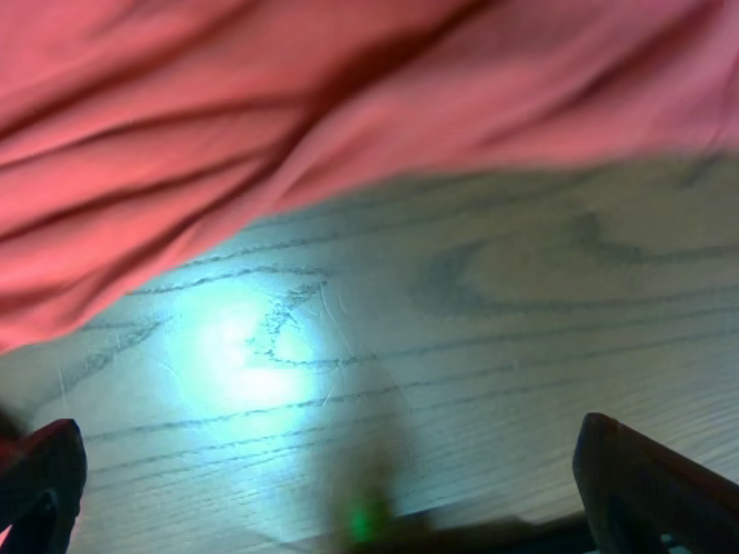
The depth of the spot at (648, 76) is 9.1 in.
The z-distance from the camera to the spot at (140, 502) is 10.9 in.
The spot at (116, 339) is at a depth of 9.3 in.
From where the picture was taken, the spot at (199, 507) is about 11.1 in away.
In camera coordinates, the spot at (464, 279) has a depth of 10.0 in.
From the lens, the spot at (97, 476) is about 10.4 in away.
In camera coordinates, the spot at (108, 340) has a depth of 9.3 in.
